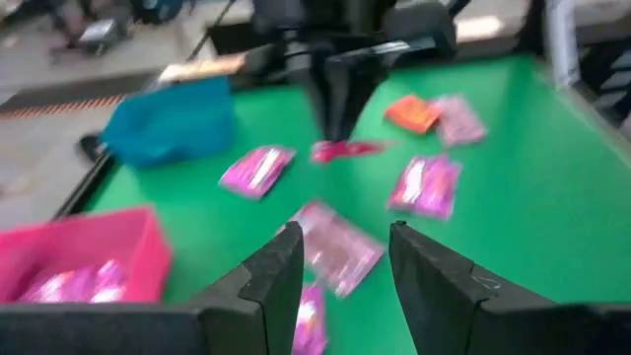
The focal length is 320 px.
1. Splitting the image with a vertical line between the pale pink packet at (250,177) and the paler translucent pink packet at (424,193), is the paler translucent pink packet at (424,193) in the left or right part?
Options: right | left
right
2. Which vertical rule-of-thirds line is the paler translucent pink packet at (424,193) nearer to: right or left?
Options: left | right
right
